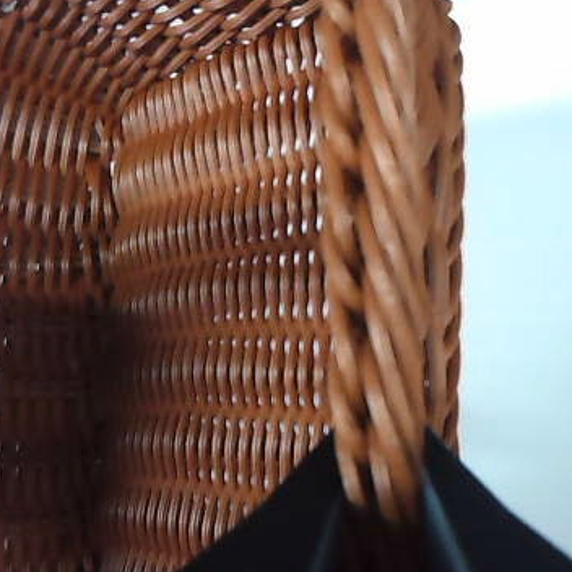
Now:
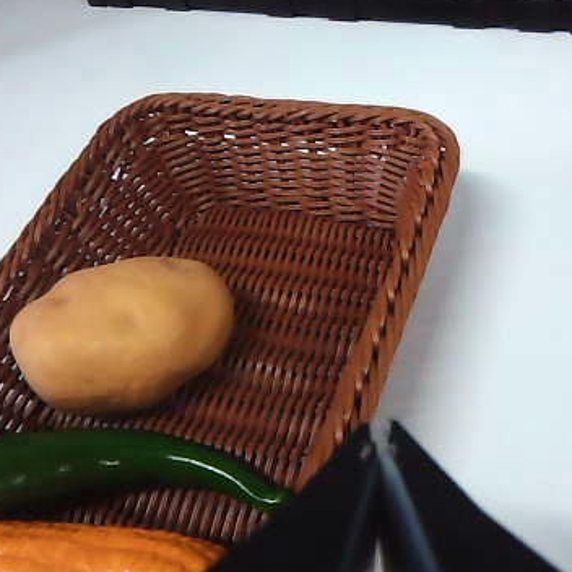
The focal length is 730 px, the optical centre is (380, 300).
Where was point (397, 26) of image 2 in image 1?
out of view
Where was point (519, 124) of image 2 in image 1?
out of view
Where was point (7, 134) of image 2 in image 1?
hidden
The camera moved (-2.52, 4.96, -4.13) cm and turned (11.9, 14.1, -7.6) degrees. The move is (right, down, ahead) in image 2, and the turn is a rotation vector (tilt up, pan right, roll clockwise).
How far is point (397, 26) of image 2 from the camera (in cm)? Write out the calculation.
Match in image 1: out of view, so can't triangulate
Estimated depth ≈ 52.4 cm
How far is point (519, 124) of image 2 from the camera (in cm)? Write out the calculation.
Match in image 1: out of view, so can't triangulate
Estimated depth ≈ 44.1 cm
